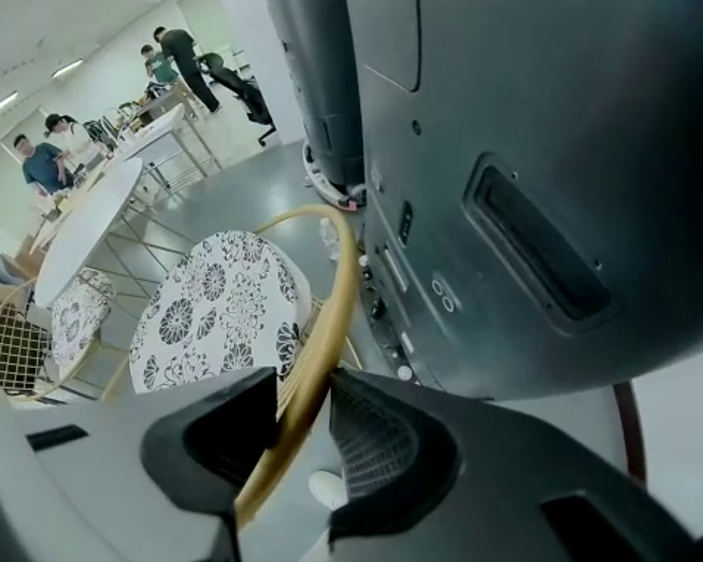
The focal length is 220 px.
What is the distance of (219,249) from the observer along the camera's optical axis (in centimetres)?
40.4

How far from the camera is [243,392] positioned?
0.068 meters

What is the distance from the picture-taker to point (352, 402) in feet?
0.286

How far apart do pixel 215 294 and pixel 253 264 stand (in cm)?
10.6

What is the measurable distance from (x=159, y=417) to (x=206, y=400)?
0.016 meters

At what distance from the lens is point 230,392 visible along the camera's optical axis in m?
0.066

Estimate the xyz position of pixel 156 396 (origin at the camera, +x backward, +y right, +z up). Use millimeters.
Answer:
(-52, -61, -40)

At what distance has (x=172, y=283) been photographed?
15.81 inches

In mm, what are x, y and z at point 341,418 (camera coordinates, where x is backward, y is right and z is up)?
(-99, -3, -65)

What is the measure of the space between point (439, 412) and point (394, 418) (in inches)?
0.53

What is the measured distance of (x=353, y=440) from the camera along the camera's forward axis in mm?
89

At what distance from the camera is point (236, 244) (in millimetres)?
397

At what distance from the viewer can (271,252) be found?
0.371 metres

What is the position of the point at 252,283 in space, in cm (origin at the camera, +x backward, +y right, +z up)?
(-36.4, -17.3, -0.6)

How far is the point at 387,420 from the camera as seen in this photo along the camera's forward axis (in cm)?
6.8
